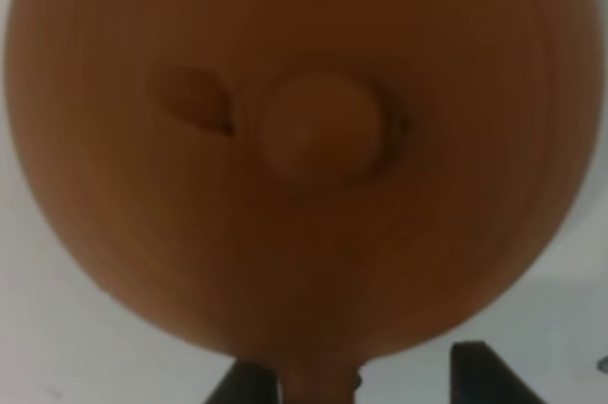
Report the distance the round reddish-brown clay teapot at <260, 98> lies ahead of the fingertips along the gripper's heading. 0.013 meters
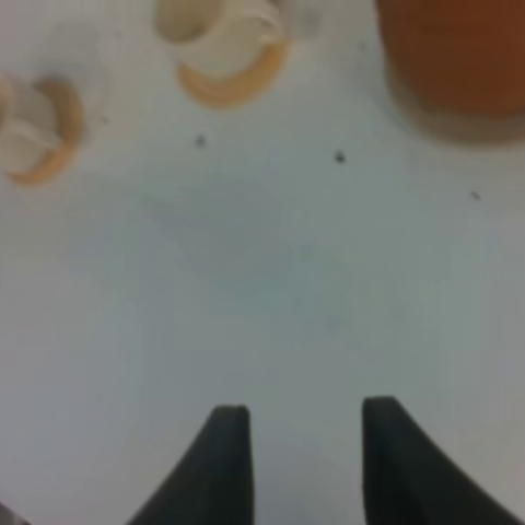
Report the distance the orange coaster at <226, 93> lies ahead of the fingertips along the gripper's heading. 0.289 meters
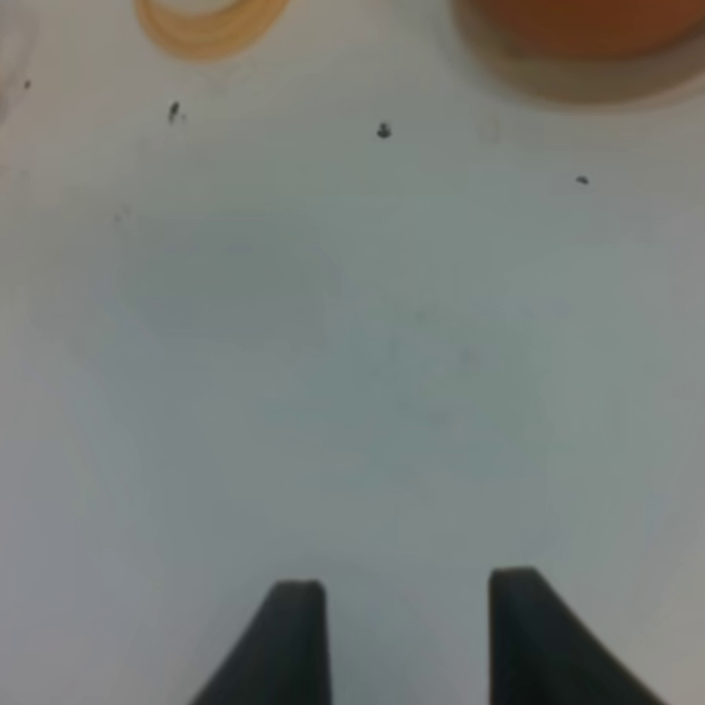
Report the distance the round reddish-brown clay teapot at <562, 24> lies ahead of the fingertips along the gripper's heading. 0.215 meters
